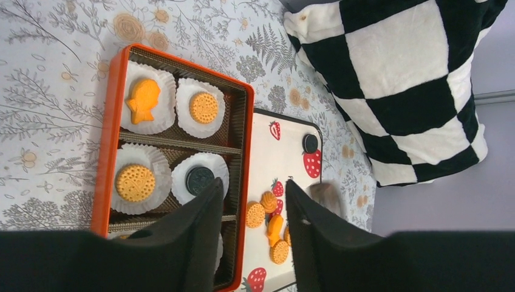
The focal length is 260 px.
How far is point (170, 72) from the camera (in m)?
0.359
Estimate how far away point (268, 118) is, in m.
0.522
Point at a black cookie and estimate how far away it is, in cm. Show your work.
Pixel: (201, 176)
Endpoints: (187, 189), (208, 168)
Size in pixels = √((208 − 187)² + (189 − 168)²) = 30 px
Actual size ≈ 4.5 cm
Depth = focal length × actual size ÷ size in pixels = 260 × 4.5 ÷ 30 = 39.0 cm
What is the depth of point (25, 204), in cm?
27.1
